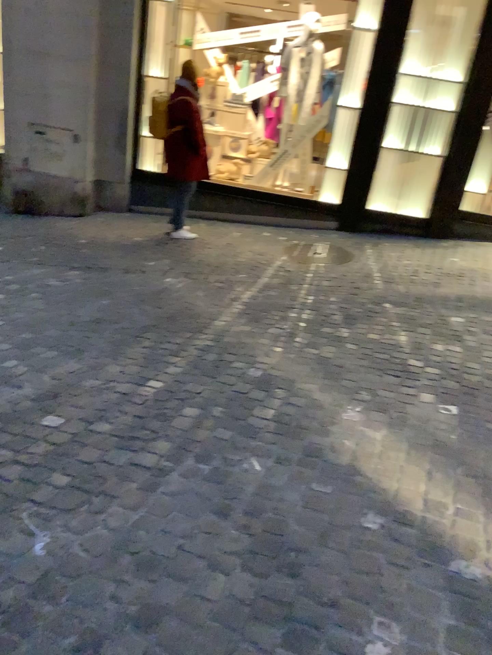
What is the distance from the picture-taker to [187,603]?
60.9 inches

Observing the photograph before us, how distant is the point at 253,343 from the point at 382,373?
0.81 metres

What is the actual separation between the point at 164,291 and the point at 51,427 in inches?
79.7

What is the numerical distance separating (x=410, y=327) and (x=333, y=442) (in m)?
1.72

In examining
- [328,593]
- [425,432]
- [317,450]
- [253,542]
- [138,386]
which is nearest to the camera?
[328,593]

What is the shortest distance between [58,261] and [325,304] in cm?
247

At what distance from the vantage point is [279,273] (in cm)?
498

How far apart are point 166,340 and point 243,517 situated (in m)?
1.66

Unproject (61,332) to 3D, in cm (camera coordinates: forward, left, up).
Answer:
(339, 115, -8)

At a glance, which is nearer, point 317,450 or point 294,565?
point 294,565

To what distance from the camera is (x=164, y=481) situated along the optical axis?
2.07 m

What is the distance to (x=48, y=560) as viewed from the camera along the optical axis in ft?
5.47

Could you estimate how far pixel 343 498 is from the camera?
79.5 inches

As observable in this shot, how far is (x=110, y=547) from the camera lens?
1729mm

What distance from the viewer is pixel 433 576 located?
1699 millimetres

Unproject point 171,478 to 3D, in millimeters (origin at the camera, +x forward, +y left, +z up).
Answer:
(2086, 282, -610)

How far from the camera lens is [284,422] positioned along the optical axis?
2.54 metres

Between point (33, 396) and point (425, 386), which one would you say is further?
point (425, 386)

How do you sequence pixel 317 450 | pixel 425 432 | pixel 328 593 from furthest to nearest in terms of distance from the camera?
pixel 425 432 > pixel 317 450 > pixel 328 593

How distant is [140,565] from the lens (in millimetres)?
1667

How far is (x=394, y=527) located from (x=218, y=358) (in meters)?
1.54

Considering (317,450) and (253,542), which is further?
(317,450)

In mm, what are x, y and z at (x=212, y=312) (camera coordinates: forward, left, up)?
(3914, 234, 59)
